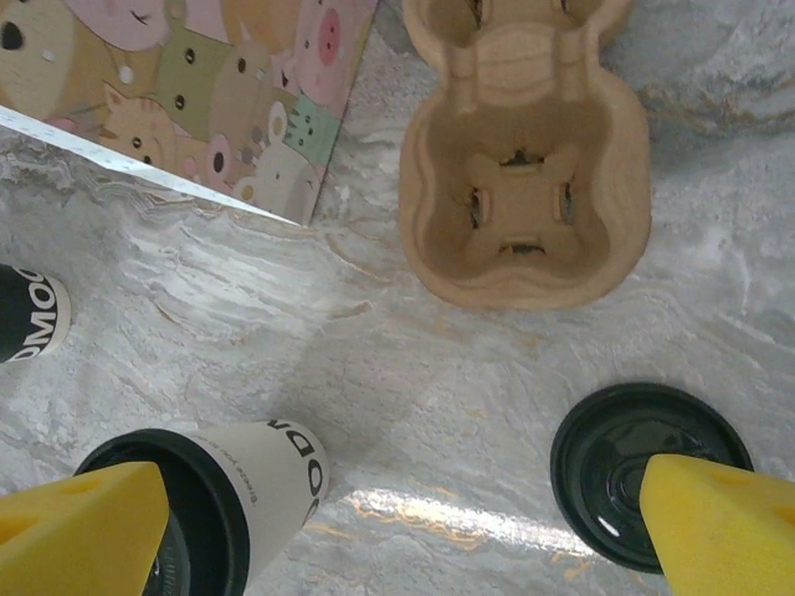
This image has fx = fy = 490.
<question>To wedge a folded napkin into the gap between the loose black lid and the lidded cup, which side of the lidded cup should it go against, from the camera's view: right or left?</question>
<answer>right</answer>
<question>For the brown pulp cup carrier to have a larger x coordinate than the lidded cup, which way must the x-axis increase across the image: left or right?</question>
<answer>right</answer>
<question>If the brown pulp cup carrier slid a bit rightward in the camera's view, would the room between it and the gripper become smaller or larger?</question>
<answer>larger</answer>
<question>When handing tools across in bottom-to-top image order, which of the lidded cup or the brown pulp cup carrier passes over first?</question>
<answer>the lidded cup</answer>
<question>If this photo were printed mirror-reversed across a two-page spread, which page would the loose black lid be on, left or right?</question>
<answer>left</answer>
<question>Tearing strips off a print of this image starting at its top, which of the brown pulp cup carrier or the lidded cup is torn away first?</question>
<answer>the brown pulp cup carrier</answer>
